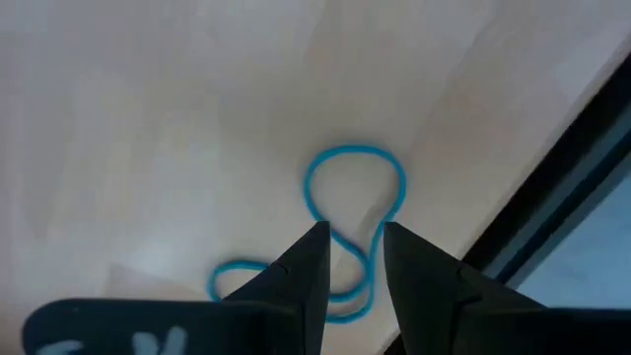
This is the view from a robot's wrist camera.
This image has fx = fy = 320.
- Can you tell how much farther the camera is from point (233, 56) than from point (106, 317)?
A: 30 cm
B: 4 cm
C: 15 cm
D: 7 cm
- D
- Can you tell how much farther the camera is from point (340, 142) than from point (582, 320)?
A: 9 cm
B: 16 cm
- A
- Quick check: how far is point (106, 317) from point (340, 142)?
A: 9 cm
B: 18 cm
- A
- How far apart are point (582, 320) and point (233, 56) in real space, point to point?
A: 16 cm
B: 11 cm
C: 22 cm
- B
